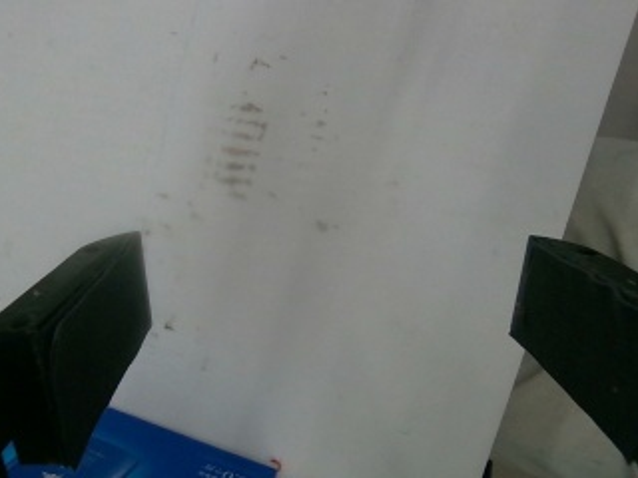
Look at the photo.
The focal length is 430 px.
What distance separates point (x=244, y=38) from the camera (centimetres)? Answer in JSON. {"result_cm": 31.9}
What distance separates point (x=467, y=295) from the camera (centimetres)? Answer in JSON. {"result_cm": 31.7}
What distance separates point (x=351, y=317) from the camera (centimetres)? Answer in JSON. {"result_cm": 32.3}
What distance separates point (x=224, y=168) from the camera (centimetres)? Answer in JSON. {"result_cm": 32.4}
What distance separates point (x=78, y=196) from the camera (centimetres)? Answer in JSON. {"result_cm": 33.4}
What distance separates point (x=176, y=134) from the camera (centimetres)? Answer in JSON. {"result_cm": 32.6}
